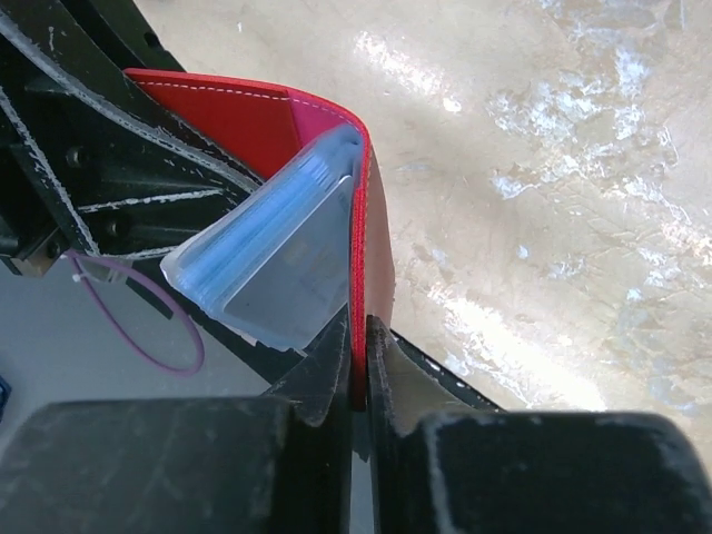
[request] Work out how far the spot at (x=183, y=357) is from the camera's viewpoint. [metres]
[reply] Approx. 0.435m.
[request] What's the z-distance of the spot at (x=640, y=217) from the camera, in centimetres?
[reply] Approx. 28.2cm.
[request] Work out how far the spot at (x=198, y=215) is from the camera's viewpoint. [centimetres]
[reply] Approx. 15.9cm.
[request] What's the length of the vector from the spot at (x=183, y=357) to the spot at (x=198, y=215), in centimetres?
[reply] Approx. 31.8cm.
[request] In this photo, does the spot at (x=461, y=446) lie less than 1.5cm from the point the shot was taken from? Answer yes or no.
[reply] No.
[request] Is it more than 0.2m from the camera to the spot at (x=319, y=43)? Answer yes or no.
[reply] Yes.
